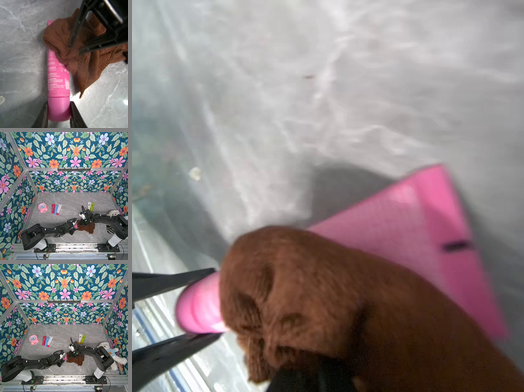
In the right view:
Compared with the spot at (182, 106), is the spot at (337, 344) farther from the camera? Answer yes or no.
No.
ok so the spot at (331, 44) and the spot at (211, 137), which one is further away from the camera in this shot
The spot at (211, 137), I'd say.
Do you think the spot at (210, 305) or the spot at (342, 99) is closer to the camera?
The spot at (342, 99) is closer to the camera.
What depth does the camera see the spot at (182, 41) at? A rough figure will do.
It's 12 centimeters away.
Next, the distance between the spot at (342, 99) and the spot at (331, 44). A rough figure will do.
Roughly 2 centimeters in a straight line.
